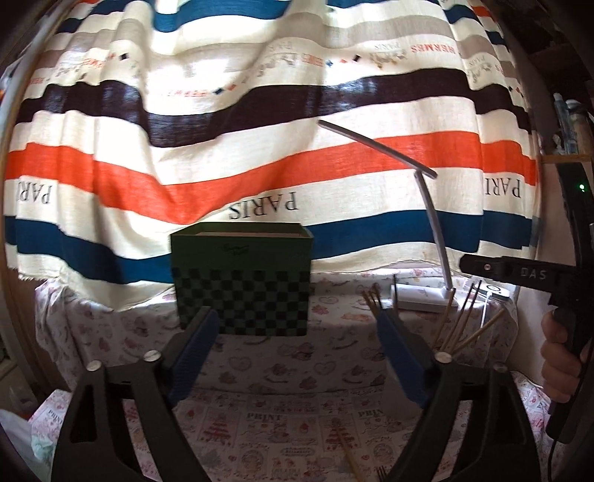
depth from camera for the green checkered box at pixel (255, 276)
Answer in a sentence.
The estimated depth of the green checkered box at pixel (255, 276) from the camera is 257 mm.

